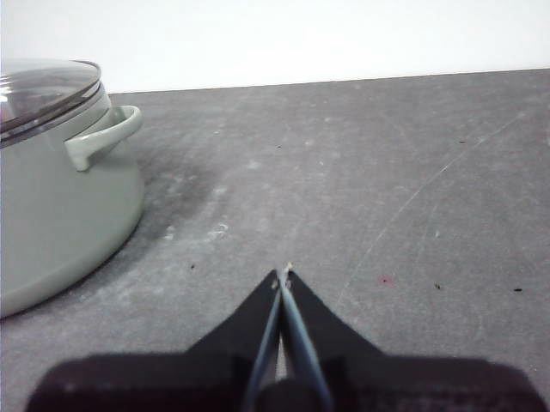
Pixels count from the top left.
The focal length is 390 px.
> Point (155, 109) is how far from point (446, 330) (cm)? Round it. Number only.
63
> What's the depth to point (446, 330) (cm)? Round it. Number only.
25
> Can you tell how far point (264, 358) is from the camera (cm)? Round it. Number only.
9
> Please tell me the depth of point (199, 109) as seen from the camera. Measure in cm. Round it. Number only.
69
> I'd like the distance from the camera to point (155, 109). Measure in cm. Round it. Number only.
72
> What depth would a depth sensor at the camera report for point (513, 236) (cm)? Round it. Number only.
32
